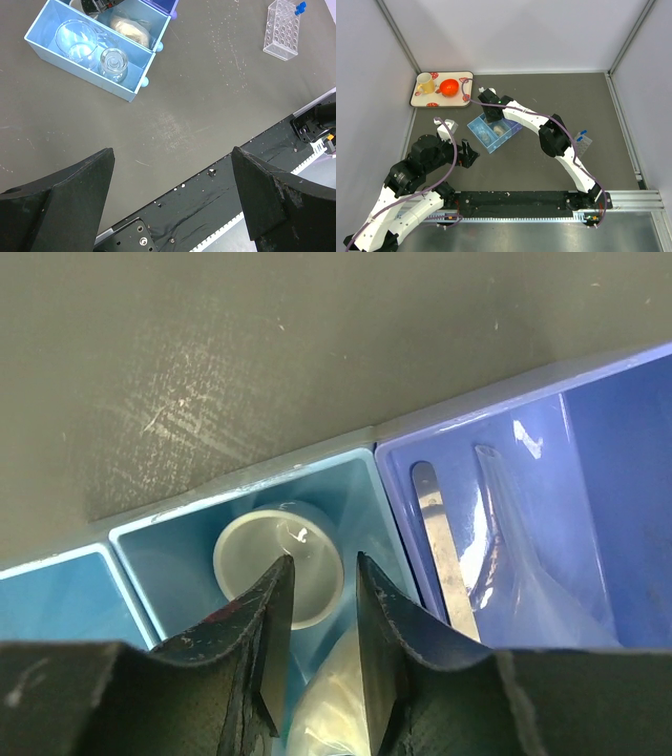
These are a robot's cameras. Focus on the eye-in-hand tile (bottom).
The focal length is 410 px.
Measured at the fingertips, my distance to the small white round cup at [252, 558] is 1 inch.
